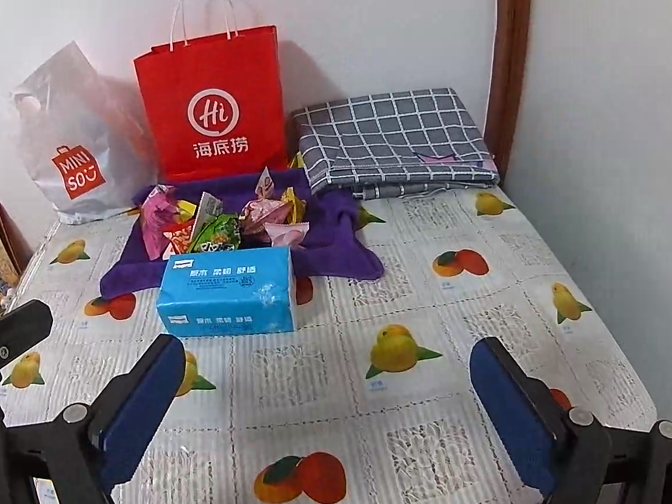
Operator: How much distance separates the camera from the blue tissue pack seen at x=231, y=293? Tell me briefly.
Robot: The camera is separated from the blue tissue pack seen at x=231, y=293 by 372 millimetres.
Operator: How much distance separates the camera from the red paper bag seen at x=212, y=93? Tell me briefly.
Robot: The camera is separated from the red paper bag seen at x=212, y=93 by 511 millimetres.
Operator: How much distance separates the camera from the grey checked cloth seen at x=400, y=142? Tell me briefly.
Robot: The camera is separated from the grey checked cloth seen at x=400, y=142 by 636 millimetres.
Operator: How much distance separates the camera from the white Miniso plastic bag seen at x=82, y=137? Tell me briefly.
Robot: The camera is separated from the white Miniso plastic bag seen at x=82, y=137 by 471 millimetres.
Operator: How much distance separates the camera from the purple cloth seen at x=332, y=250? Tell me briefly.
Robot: The camera is separated from the purple cloth seen at x=332, y=250 by 456 millimetres.
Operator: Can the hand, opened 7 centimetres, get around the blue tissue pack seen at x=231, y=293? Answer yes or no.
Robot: no
